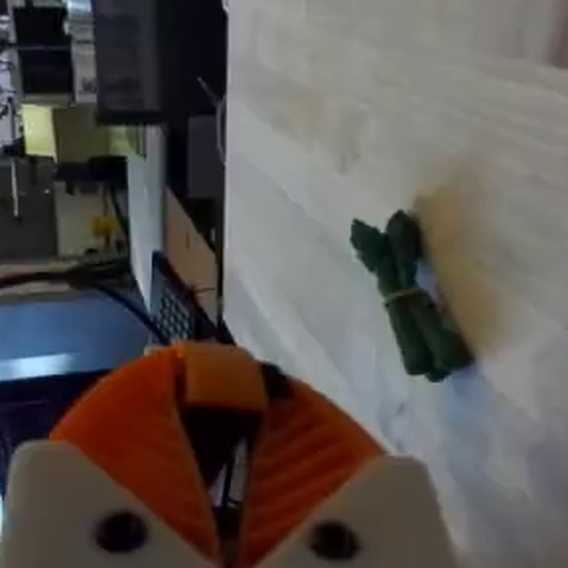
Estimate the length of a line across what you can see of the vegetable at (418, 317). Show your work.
Physical span: about 8.7 cm
Opposite edges: (382, 227), (443, 377)
Apparent span = sqrt((443 - 382)^2 + (377 - 227)^2) = 162 px
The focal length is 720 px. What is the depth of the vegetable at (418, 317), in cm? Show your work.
Depth = focal length * physical span / apparent span = 720 * 8.7 / 162 = 38.7 cm
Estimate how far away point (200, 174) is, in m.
1.143
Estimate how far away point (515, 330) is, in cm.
30.6
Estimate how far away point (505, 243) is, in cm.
30.9
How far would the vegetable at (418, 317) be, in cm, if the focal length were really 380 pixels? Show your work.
Depth = focal length * physical span / apparent span = 380 * 8.7 / 162 = 20.4 cm
